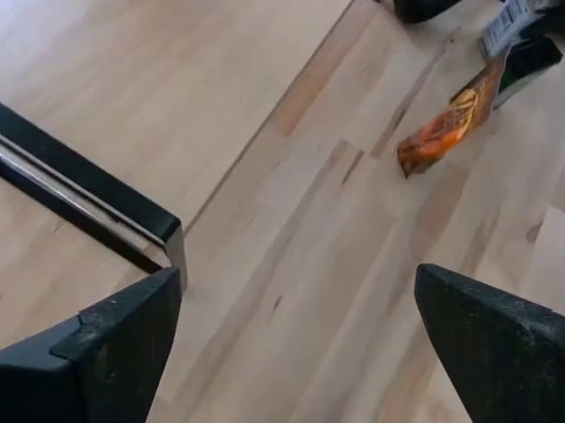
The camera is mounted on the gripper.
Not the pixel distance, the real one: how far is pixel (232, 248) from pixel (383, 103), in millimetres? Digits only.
225

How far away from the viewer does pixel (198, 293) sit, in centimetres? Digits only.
31.3

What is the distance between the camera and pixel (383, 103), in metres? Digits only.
0.412

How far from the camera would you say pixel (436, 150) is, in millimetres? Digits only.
341

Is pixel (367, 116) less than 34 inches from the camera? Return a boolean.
true

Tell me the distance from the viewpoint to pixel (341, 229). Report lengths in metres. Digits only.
0.357

